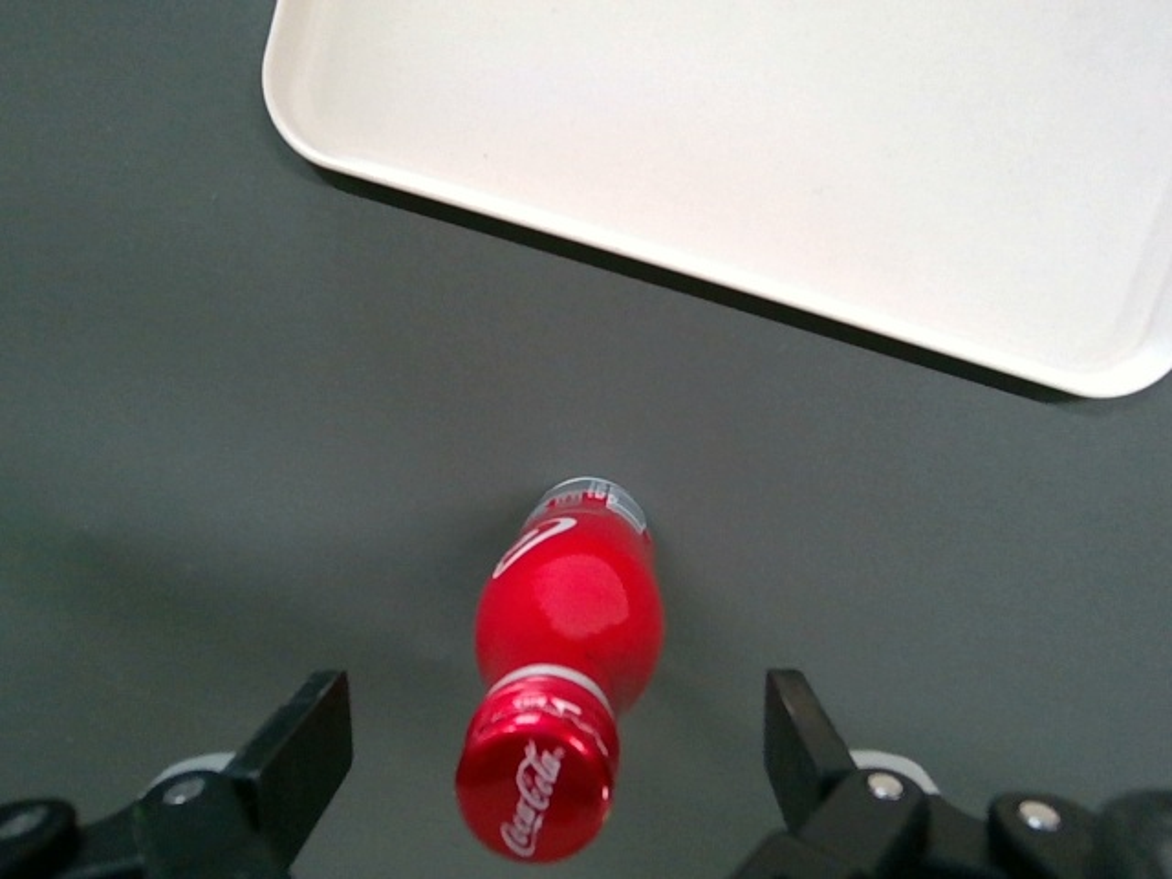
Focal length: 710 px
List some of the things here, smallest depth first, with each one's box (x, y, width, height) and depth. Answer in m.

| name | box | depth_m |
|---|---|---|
| red coca-cola bottle | [456, 478, 207, 385] | 0.164 |
| white plastic tray | [264, 0, 908, 397] | 0.284 |

